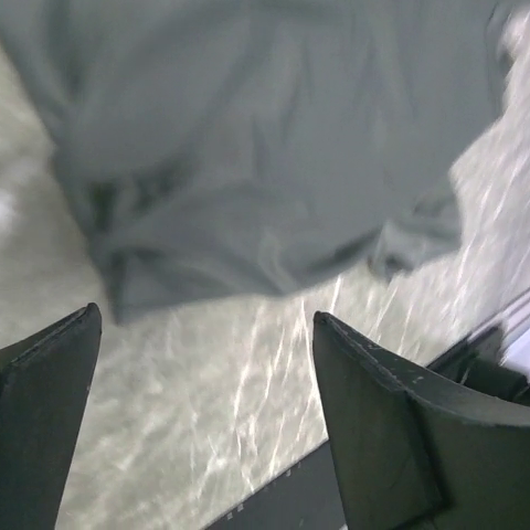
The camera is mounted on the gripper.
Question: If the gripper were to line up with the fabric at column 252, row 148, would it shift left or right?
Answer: right

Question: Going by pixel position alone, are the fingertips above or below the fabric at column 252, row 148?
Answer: below

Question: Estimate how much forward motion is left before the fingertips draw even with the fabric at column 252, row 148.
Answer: about 15.2cm

